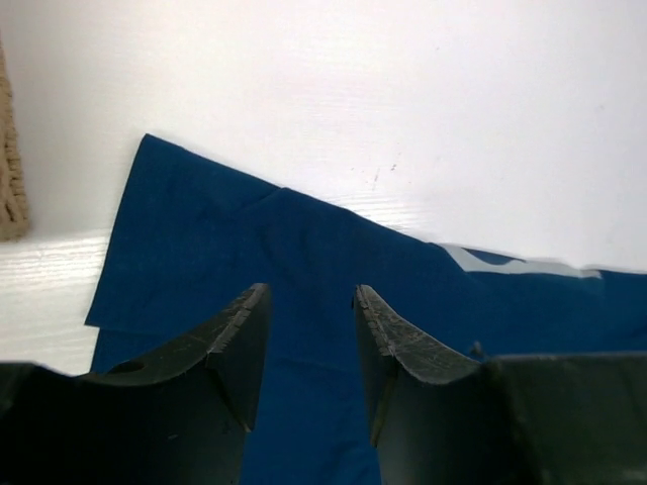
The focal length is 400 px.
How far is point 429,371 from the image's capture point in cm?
6.9

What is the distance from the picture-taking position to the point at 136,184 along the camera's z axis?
0.273 metres

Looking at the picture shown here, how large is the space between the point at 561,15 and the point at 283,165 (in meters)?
0.312

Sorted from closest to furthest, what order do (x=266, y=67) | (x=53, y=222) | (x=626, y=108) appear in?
(x=53, y=222), (x=266, y=67), (x=626, y=108)

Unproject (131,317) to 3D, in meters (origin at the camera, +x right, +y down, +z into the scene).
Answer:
(-0.136, 0.049, 0.275)

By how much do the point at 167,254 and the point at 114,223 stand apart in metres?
0.040

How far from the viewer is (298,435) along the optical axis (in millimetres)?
309

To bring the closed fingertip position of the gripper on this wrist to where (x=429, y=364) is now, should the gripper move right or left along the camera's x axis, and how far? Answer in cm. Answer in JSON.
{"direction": "right", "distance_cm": 2.5}

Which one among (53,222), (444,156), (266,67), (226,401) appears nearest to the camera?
(226,401)

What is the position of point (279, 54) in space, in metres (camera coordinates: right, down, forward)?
(-0.036, -0.150, 0.304)

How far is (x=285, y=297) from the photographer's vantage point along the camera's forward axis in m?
0.302

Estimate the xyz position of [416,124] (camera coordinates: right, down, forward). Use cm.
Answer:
(7.6, -10.5, 33.7)

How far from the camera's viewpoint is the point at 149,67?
0.913ft

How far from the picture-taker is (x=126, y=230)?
27.3 centimetres

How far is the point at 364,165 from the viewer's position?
1.066 feet

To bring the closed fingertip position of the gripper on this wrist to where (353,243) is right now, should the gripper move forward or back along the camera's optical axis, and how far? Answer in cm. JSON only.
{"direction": "forward", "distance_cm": 16.2}

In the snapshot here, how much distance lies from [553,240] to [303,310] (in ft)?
0.834

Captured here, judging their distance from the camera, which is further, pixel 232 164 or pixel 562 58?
pixel 562 58

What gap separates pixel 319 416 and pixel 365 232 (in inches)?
5.91

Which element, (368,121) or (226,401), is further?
(368,121)

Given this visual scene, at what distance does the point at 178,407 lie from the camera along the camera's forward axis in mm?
59

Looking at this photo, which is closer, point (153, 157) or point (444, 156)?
point (153, 157)

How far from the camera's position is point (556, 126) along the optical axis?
37.7cm

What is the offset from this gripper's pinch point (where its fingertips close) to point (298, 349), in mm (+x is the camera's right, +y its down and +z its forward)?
(-15, 62, 156)

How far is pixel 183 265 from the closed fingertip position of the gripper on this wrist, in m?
0.165

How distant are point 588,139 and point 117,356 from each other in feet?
1.511

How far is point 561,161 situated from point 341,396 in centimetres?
30.3
